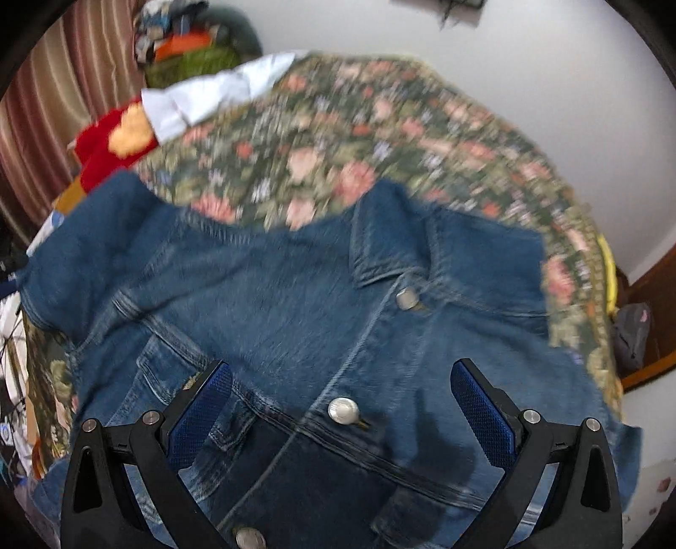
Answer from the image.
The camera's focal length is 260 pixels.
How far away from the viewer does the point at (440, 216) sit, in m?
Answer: 0.206 meters
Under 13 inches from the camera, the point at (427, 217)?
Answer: yes
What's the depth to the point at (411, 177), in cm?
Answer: 25.7 centimeters
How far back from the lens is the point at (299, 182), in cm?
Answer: 28.2 centimeters
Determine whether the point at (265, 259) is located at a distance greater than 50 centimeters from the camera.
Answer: no
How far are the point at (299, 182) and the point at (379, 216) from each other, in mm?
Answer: 122 millimeters
